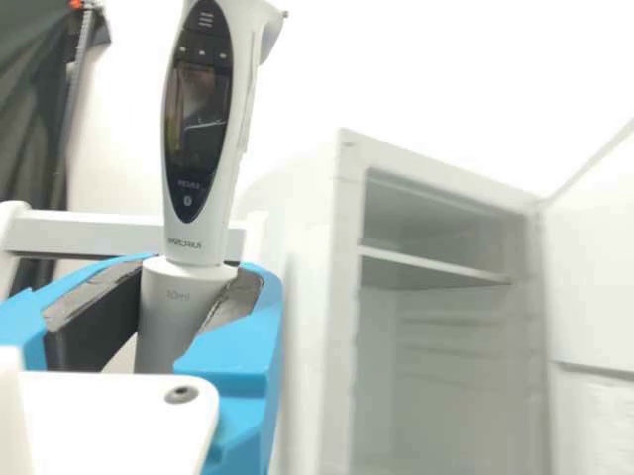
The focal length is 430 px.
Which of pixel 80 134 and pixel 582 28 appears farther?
pixel 80 134

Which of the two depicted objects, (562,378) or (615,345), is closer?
(615,345)

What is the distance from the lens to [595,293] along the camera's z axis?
1.413ft

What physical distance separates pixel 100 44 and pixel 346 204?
4.431ft

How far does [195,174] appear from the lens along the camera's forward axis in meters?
0.114

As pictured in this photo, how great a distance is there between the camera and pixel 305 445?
1.307 feet

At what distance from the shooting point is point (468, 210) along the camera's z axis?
1.857ft

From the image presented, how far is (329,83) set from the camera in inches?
42.78

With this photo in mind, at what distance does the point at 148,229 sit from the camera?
1.518 feet

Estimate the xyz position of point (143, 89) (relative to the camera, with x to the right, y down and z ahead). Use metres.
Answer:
(-0.553, -0.461, 1.355)

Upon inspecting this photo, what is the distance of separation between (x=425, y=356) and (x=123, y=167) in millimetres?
1060

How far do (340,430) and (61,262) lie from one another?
112.7 centimetres

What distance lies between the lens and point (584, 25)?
574mm

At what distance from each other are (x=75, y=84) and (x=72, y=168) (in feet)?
0.859

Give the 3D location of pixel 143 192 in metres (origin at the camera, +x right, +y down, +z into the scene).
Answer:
(-0.528, -0.133, 1.289)

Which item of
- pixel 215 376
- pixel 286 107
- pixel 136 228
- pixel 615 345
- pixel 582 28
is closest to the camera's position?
pixel 215 376

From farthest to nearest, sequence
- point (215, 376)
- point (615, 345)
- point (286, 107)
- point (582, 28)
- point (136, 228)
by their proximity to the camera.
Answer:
point (286, 107)
point (582, 28)
point (136, 228)
point (615, 345)
point (215, 376)

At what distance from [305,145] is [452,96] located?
0.375 meters

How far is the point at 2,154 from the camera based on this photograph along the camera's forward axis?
4.023ft

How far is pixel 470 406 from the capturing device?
0.598m

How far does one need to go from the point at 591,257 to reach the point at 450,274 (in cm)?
15.8

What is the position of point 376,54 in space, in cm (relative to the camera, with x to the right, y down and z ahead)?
(12.1, -39.8, 94.5)

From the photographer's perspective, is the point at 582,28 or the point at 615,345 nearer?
the point at 615,345
